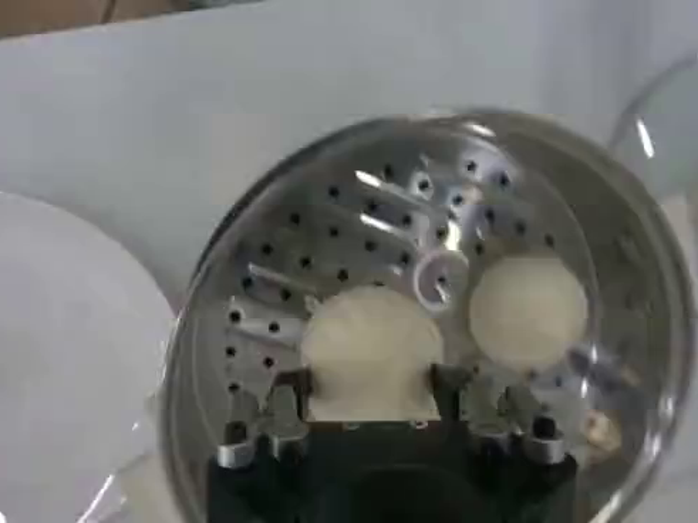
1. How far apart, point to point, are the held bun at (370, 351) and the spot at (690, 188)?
The straight-line distance between the held bun at (370, 351) and the spot at (690, 188) is 18.9 inches.
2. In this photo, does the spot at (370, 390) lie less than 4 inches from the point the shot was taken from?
No.
